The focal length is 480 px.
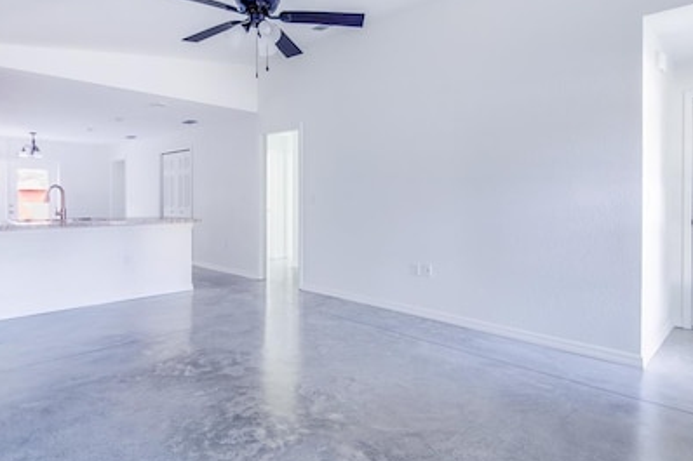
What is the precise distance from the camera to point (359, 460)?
227 centimetres

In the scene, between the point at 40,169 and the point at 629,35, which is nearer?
the point at 629,35

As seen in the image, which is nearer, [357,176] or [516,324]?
[516,324]

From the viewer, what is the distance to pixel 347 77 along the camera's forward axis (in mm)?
5390

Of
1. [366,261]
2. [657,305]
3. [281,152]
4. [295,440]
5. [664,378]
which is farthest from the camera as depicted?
[281,152]

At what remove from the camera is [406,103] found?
190 inches

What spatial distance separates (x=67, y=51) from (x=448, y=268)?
439 cm

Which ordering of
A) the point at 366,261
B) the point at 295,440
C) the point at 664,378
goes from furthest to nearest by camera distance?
the point at 366,261, the point at 664,378, the point at 295,440

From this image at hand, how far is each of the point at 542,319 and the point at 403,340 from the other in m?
1.12

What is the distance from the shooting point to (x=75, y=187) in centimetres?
1046

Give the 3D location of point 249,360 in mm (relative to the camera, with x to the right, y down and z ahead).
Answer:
(-727, 963, 3538)

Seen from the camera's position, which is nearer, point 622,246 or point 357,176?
point 622,246

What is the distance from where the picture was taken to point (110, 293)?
17.6 ft

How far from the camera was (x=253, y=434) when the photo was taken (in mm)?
2465

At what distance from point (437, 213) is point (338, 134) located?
1637 millimetres

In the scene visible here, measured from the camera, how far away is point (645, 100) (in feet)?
11.4

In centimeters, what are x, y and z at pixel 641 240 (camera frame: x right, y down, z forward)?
(203, 6, 347)

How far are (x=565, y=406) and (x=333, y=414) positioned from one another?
4.45 feet

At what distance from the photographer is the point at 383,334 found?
13.9 feet

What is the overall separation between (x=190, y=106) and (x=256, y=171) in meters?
1.26

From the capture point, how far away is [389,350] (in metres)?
3.84

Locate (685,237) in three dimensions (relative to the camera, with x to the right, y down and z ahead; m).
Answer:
(3.08, 0.05, 4.60)

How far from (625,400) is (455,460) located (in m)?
1.36
